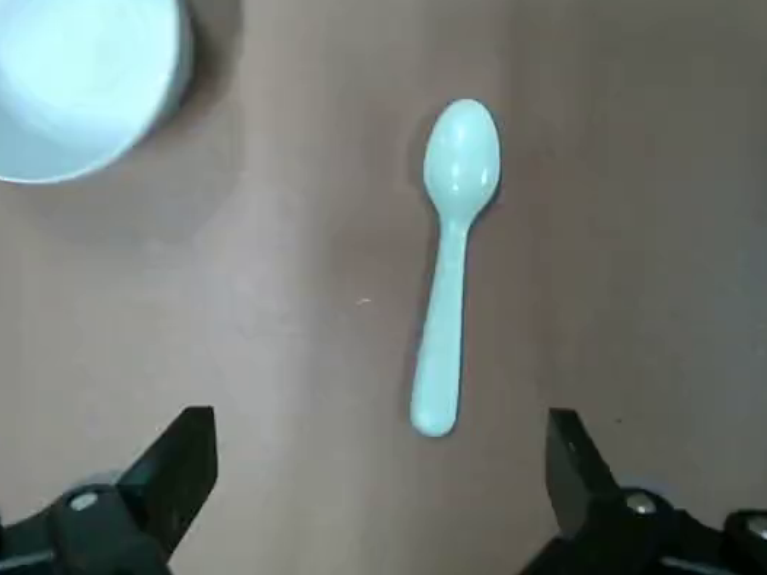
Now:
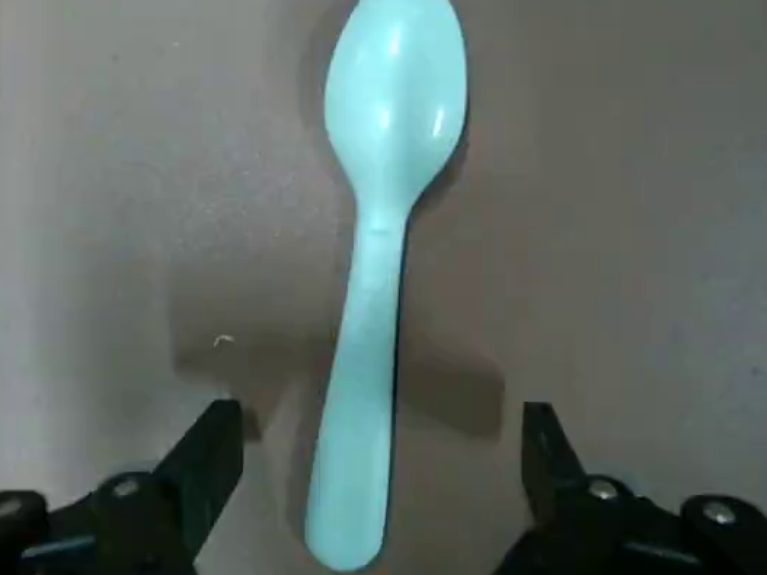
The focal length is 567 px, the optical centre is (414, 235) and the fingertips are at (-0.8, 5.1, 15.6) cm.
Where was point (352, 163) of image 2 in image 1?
[438, 198]
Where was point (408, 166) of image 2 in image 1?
[469, 199]
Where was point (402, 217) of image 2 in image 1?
[465, 229]
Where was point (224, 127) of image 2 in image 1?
[366, 182]
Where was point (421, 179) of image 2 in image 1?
[476, 207]
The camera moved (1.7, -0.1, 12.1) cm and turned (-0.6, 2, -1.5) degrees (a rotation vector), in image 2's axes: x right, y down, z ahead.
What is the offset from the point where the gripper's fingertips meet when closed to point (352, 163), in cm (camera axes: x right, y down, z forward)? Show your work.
Match in image 1: (438, 198)
Lens distortion: small
With the camera's turn undone = (438, 198) rotated by (0.6, -2, 1.5) degrees = (419, 192)
Disparity in x = 419 - 352 = 67 px
Pixels from centre = 419 - 414 = 5 px
Depth = (focal length * move right - pixels from centre * move ahead) / disparity = (567 * 1.7 - 5 * 12.1) / 67 = (963.9 - 60.5) / 67 = 903.4 / 67 = 13.5 cm
Right of the camera = (x - centre x) * depth / focal length = (352 - 414) * 13.5 / 567 = -1.5 cm
Down from the camera = (y - centre y) * depth / focal length = (163 - 235) * 13.5 / 567 = -1.7 cm
Offset = (right, down, depth) - fingertips = (-1.5, -1.7, 13.5) - (-0.8, 5.1, 15.6) = (-0.7, -6.8, -2.1) cm
Between the fingers? no
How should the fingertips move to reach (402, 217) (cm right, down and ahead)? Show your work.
Match in image 1: (465, 229)
Lens distortion: small
With the camera's turn undone = (465, 229) rotated by (0.6, -2, 1.5) degrees = (445, 224)
Disparity in x = 445 - 402 = 43 px
Pixels from centre = 445 - 414 = 31 px
Depth = (focal length * move right - pixels from centre * move ahead) / disparity = (567 * 1.7 - 31 * 12.1) / 43 = (963.9 - 375.1) / 43 = 588.8 / 43 = 13.7 cm
Right of the camera = (x - centre x) * depth / focal length = (402 - 414) * 13.7 / 567 = -0.3 cm
Down from the camera = (y - centre y) * depth / focal length = (217 - 235) * 13.7 / 567 = -0.4 cm
Offset = (right, down, depth) - fingertips = (-0.3, -0.4, 13.7) - (-0.8, 5.1, 15.6) = (0.5, -5.5, -1.9) cm
Between the fingers? no
